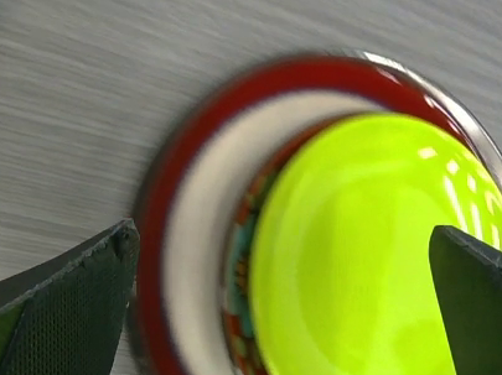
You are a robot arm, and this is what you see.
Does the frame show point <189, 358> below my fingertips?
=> Yes.
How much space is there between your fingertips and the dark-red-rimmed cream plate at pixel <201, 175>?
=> I'd put it at 0.074 metres.
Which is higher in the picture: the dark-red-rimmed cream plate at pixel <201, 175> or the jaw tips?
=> In the picture, the dark-red-rimmed cream plate at pixel <201, 175> appears higher than the jaw tips.
